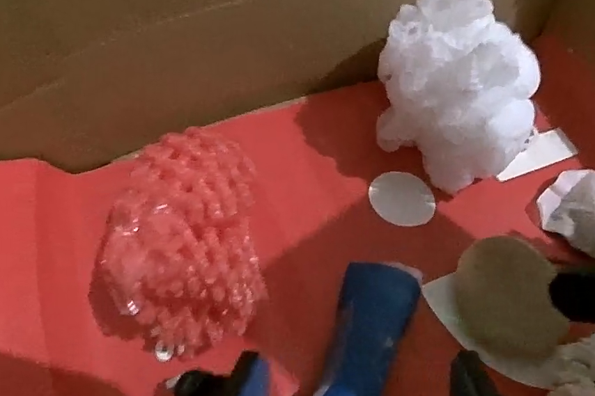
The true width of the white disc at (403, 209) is 3.1 cm.
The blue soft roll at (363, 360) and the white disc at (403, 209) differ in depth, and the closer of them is the blue soft roll.
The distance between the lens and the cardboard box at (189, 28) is 15.1 cm.
